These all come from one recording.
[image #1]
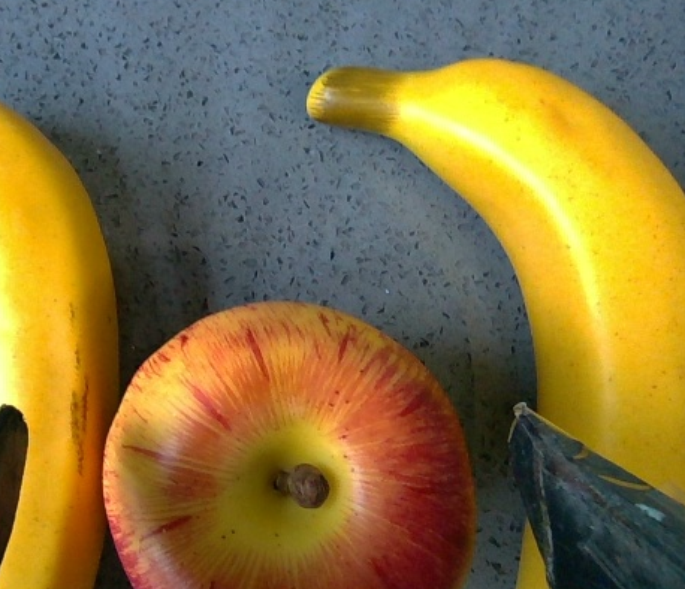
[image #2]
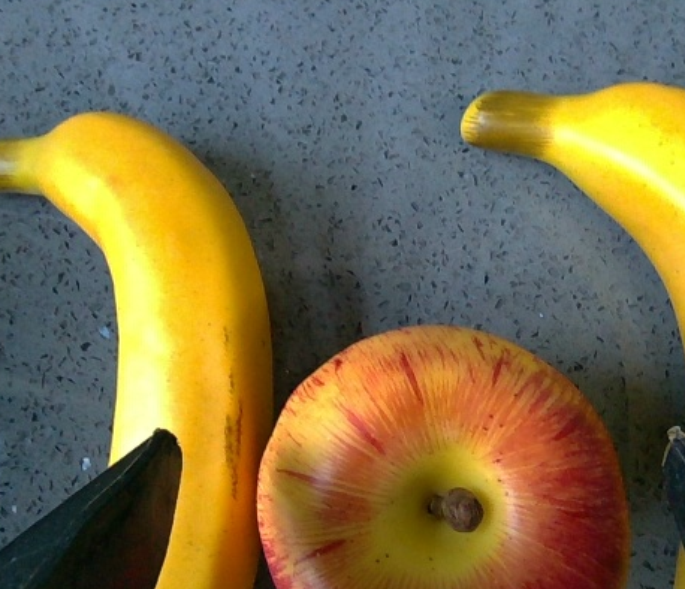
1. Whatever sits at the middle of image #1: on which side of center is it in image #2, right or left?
right
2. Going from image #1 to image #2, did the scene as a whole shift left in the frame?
no
